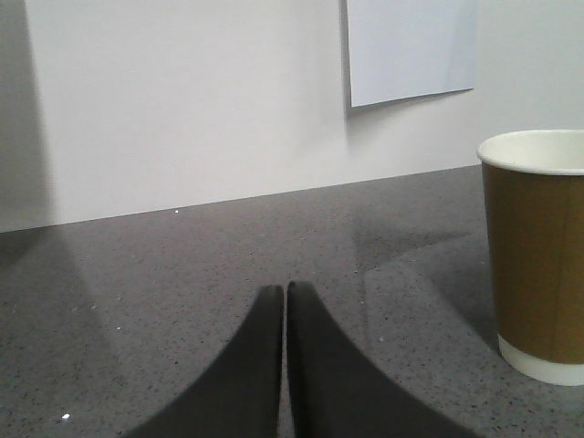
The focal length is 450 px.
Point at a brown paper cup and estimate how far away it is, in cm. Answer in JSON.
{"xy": [532, 168], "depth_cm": 22.4}
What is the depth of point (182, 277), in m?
0.45
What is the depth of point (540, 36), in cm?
62.4
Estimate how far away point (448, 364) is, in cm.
28.4
